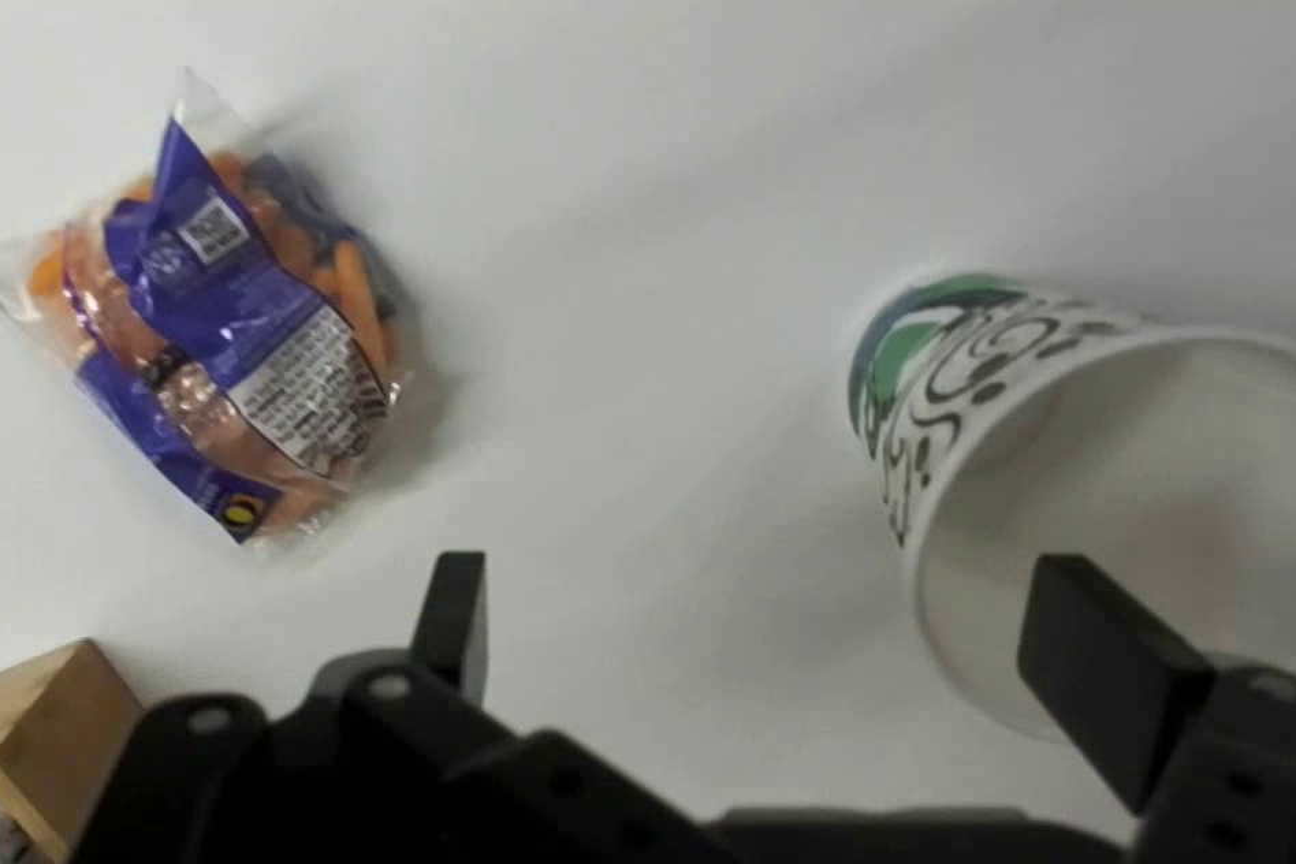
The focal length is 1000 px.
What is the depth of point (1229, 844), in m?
0.08
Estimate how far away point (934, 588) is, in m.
0.20
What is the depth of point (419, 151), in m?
0.27
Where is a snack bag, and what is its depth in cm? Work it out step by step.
Position in the image: (196, 295)
Endpoints: (108, 196), (360, 458)
Apparent size = sqrt((360 - 108)**2 + (458 - 196)**2) = 364 px
Real size ~ 9.1 cm
Depth = focal length * real size / apparent size = 1000 * 9.1 / 364 = 25.0 cm
